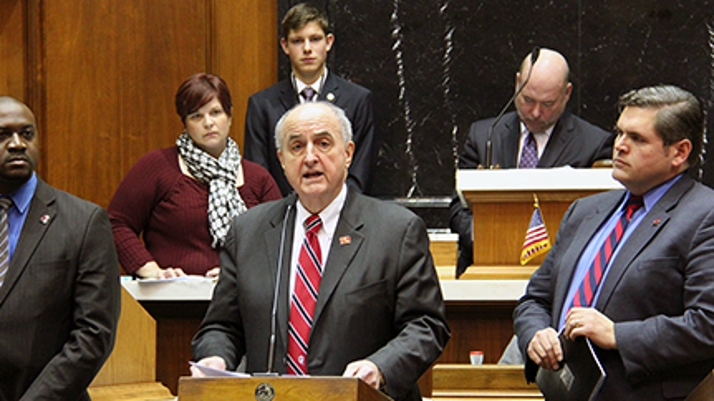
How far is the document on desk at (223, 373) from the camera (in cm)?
466.8
